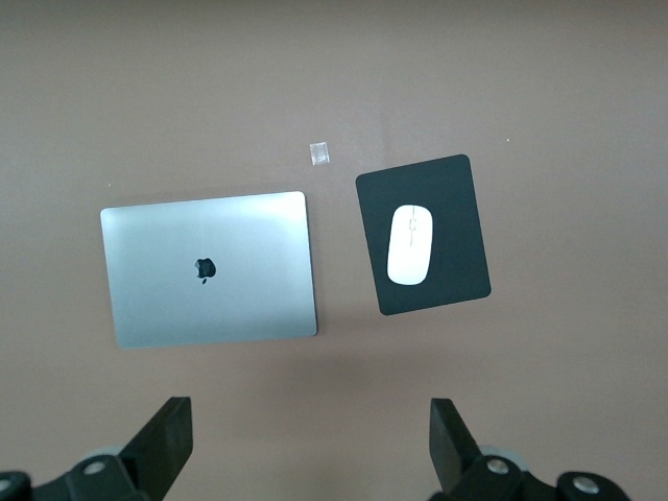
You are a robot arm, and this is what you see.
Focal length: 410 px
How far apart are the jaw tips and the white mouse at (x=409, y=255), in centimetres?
About 43.9 cm straight-line.
